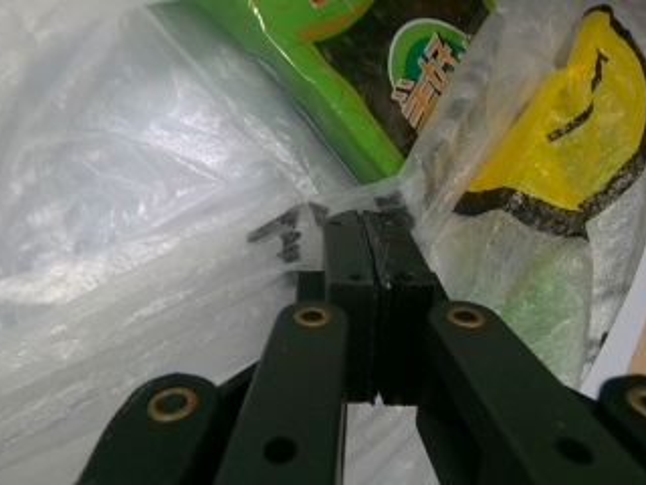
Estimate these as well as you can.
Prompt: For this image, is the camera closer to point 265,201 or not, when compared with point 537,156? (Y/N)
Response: Y

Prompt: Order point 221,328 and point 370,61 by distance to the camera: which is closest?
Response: Point 221,328

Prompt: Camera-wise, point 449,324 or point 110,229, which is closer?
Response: Point 449,324

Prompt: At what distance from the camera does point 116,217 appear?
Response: Approximately 11.1 centimeters

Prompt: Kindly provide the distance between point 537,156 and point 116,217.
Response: Approximately 12.5 centimeters

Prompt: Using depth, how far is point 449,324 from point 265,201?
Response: Approximately 6.0 centimeters

